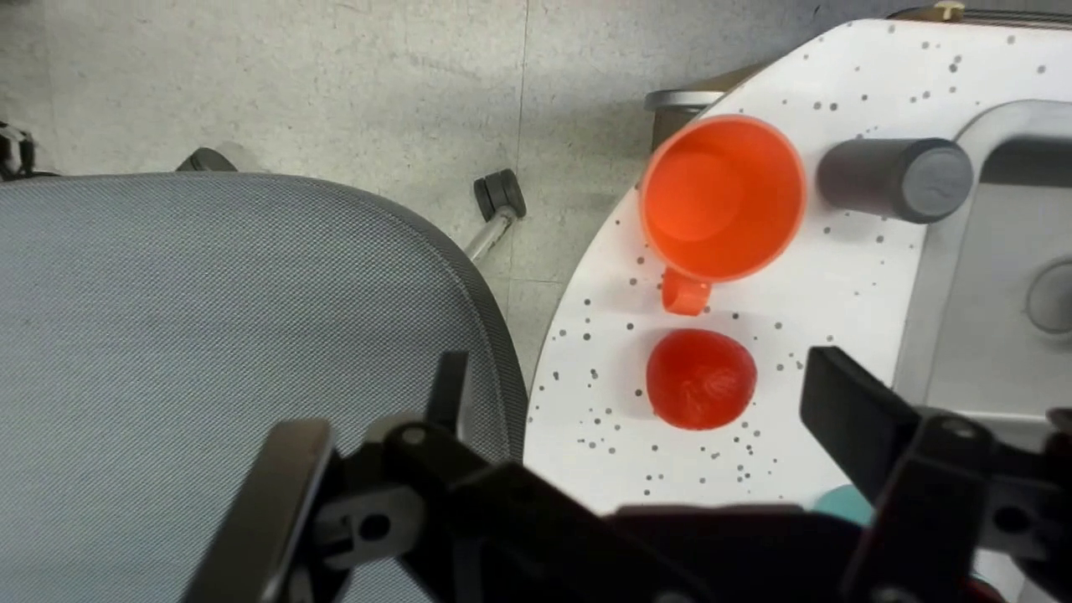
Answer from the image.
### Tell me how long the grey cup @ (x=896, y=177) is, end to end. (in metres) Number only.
0.057

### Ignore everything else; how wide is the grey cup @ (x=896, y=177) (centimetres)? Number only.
2.8

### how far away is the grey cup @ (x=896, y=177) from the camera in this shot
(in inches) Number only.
7.9

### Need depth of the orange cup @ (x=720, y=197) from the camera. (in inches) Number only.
10.0

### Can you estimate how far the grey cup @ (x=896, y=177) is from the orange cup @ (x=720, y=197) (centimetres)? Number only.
6.7

